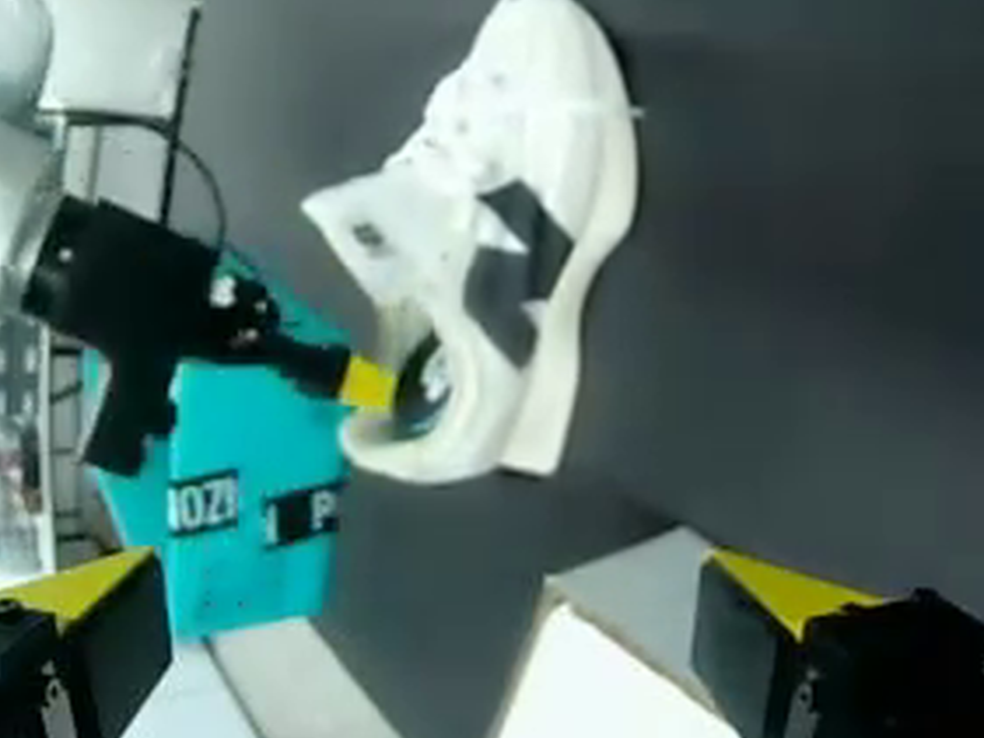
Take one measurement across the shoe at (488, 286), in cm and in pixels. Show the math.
Real size ≈ 23.3 cm
Endpoints: (454, 72), (518, 469)
Apparent size = √((518 − 454)² + (469 − 72)²) = 402 px
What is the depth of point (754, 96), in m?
0.330
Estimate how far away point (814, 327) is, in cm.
30.5
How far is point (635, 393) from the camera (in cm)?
38.9
